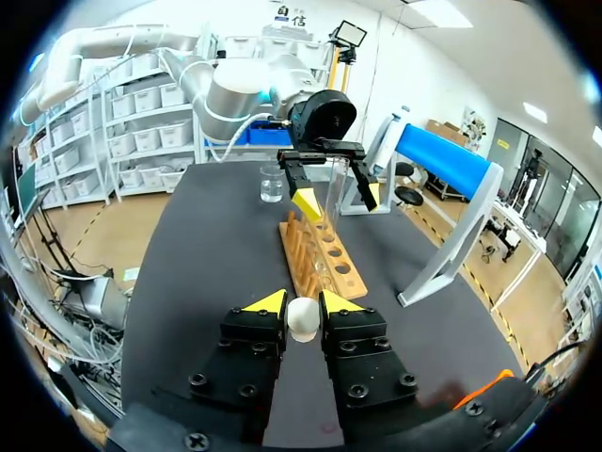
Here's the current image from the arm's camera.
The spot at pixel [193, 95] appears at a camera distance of 33 cm.
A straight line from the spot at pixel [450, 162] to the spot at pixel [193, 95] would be 53 cm long.
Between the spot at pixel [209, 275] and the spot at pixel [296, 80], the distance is 37 cm.
